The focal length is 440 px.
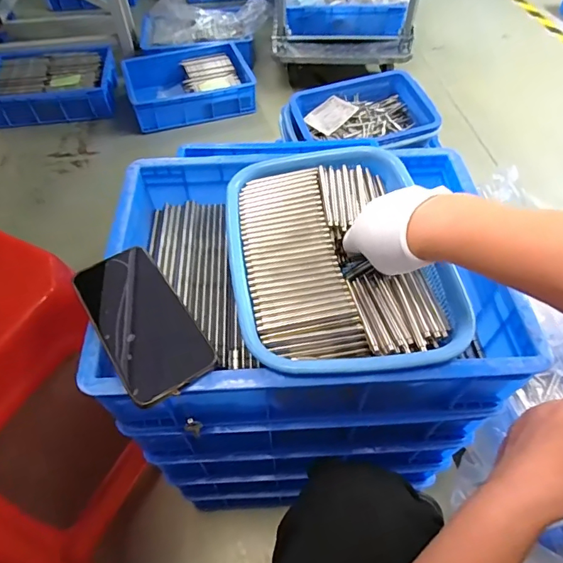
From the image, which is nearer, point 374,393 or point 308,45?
point 374,393

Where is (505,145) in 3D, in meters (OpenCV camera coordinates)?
(0.686, -0.416, 1.356)

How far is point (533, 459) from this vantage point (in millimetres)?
297

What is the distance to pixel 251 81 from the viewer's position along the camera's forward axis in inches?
55.49

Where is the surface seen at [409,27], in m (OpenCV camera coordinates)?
(0.402, -0.794, 1.384)

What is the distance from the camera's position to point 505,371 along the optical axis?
14.65 inches

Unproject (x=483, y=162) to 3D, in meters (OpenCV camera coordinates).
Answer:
(0.611, -0.360, 1.340)

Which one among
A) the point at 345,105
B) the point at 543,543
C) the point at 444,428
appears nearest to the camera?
the point at 444,428

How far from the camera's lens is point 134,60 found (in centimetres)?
147.2

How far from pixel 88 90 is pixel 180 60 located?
1.048 ft

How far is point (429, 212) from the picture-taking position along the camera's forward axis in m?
0.349

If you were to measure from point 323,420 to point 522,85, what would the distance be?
1.480 m

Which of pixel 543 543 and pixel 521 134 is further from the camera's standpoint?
pixel 521 134

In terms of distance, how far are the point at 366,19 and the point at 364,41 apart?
0.217ft

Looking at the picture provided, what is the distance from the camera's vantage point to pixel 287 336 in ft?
1.310

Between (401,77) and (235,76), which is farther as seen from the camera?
(235,76)

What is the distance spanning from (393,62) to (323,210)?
3.996ft

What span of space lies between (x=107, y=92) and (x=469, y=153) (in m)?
1.172

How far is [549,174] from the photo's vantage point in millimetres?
1331

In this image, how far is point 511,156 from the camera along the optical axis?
52.46 inches

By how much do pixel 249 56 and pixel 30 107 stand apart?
771 mm

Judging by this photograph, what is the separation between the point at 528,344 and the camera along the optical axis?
395 millimetres

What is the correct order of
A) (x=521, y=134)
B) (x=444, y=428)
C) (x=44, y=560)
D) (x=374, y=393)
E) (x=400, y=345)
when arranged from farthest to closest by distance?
(x=521, y=134)
(x=44, y=560)
(x=444, y=428)
(x=374, y=393)
(x=400, y=345)
